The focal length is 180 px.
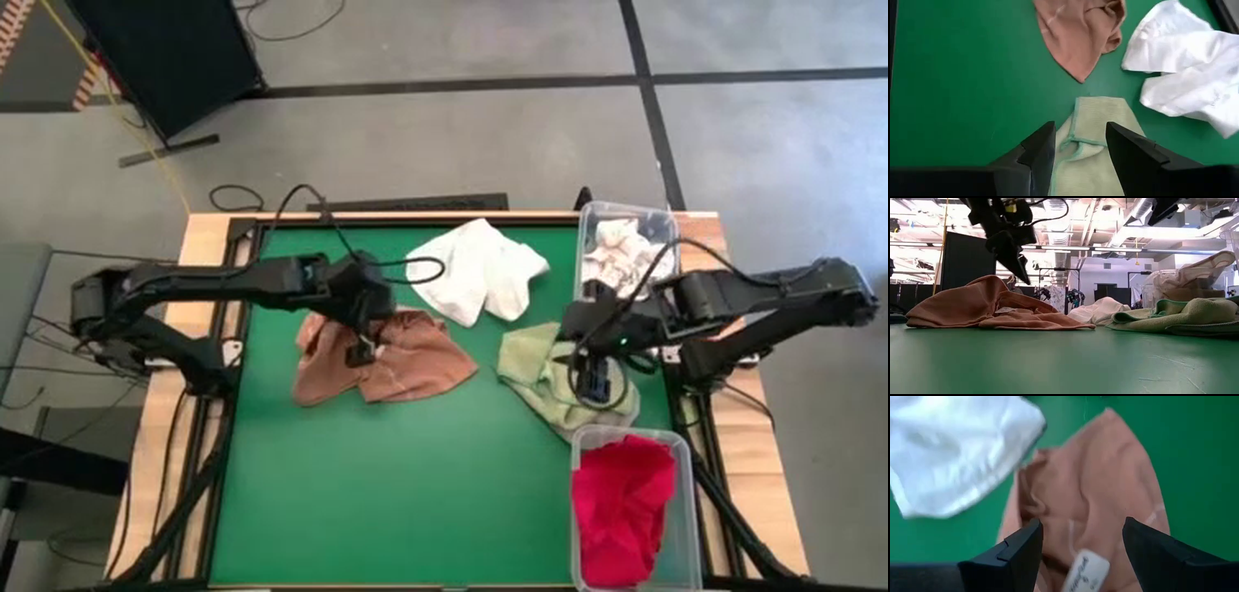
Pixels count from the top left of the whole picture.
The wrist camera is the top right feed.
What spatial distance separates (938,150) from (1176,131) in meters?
0.430

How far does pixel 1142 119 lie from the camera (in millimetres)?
329

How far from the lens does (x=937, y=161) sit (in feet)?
1.006

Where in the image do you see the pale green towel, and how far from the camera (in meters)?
[1092, 147], 0.269 meters

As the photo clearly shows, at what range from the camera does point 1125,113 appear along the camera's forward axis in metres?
0.299

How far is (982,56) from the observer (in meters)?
0.373

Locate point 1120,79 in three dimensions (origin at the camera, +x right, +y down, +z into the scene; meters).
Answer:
(0.109, -0.038, 0.355)

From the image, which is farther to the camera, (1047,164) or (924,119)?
(924,119)

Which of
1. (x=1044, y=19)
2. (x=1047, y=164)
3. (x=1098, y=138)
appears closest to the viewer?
(x=1047, y=164)

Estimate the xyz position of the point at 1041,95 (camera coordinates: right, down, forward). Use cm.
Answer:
(-4.7, -0.5, 34.3)

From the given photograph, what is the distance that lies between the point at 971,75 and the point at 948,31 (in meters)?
0.129

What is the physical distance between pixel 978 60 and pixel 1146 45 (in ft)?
1.128

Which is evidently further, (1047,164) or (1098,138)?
(1098,138)

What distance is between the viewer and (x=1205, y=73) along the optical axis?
0.980 ft

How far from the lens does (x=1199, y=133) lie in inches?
12.52

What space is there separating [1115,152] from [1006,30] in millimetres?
382

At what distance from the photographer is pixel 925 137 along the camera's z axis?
0.318m

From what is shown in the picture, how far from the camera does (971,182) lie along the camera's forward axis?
0.115ft
